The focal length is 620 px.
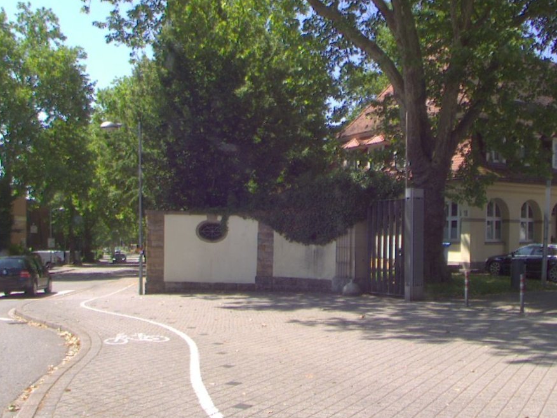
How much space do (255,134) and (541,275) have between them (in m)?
11.3

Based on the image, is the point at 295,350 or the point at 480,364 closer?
the point at 480,364

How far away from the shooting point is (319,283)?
2009 centimetres

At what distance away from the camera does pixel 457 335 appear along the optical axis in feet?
35.5

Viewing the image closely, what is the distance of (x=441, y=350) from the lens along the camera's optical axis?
30.1 ft

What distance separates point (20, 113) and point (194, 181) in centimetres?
2404

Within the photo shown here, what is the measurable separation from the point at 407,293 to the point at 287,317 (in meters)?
4.96

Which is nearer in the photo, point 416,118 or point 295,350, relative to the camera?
point 295,350

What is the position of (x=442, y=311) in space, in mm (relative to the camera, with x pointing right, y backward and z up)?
(3920, -14759, -2359)

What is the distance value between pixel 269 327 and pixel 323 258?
8.39 metres

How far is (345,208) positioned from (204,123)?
20.3 feet

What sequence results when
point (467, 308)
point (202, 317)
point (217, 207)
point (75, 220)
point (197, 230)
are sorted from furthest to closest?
point (75, 220), point (217, 207), point (197, 230), point (467, 308), point (202, 317)

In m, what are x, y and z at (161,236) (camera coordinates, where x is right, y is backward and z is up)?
(-4.07, -21.77, -0.94)

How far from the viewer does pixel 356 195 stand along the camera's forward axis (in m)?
18.6

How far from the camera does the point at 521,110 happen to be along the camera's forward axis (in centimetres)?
1983

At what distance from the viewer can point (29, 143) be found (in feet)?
138

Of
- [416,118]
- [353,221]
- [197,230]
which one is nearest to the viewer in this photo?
[353,221]

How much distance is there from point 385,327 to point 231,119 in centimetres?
1161

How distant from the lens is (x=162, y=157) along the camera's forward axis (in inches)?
966

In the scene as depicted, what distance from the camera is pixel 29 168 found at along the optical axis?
46.0 meters

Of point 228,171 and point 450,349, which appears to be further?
point 228,171

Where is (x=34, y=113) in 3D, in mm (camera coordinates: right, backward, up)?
(-19329, -50196, 7251)

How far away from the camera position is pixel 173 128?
2245 centimetres
